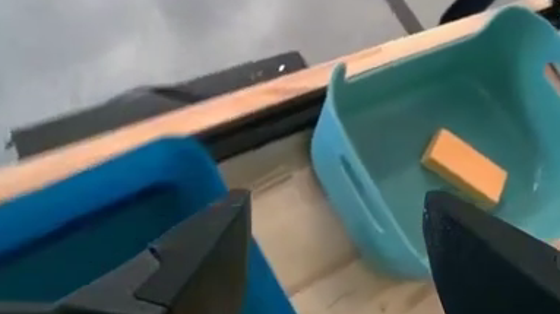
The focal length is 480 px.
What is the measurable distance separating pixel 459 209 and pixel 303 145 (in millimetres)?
243

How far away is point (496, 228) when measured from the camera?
8.3cm

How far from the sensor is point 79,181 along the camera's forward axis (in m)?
0.232

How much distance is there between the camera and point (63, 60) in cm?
120.0

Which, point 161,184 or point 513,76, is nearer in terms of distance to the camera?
point 161,184

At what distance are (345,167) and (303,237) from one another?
0.063 metres

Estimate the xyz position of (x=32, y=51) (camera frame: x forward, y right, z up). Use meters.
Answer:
(1.188, -0.612, 0.262)

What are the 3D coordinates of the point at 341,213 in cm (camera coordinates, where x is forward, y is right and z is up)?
(30.9, 4.0, -3.7)

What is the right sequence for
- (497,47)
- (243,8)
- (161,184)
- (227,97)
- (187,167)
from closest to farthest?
1. (187,167)
2. (161,184)
3. (227,97)
4. (497,47)
5. (243,8)

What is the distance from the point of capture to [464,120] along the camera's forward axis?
37.3 cm

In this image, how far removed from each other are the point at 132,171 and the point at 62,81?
1050mm

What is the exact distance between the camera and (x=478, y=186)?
33.6 centimetres

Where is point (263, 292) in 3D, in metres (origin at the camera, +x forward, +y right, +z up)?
(0.245, -0.008, -0.069)

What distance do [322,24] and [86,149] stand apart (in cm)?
127.2

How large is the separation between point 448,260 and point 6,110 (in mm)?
1231

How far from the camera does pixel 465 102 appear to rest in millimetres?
380

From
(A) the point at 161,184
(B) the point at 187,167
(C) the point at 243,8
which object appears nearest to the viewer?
(B) the point at 187,167

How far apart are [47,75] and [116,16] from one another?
24.4 centimetres

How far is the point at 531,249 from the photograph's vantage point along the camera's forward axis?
76 mm

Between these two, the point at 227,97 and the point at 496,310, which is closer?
the point at 496,310

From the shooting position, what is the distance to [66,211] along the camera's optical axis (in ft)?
0.828

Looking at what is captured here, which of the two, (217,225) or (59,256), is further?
(59,256)

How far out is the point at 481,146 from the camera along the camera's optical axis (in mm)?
368
